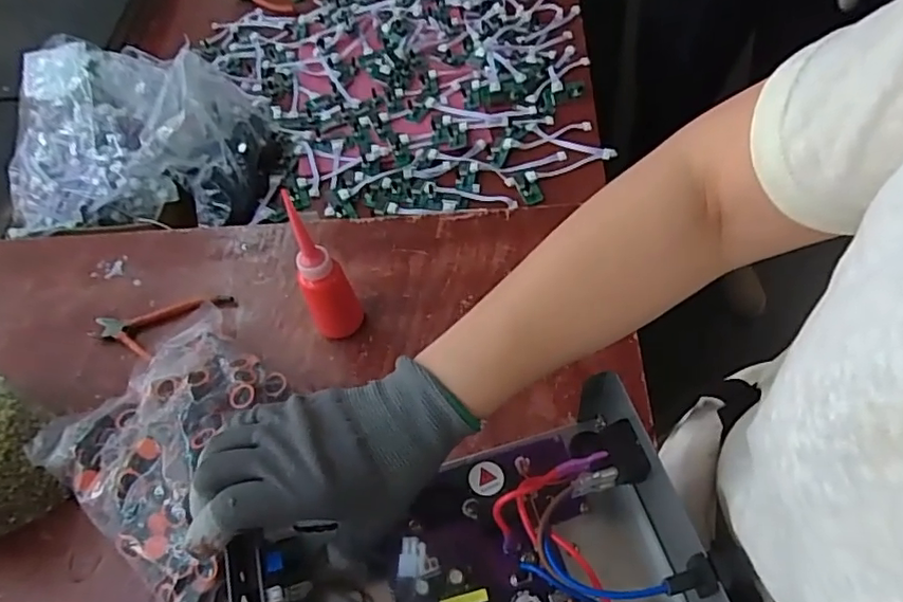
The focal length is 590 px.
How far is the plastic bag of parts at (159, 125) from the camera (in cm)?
82.3
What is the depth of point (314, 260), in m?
0.534
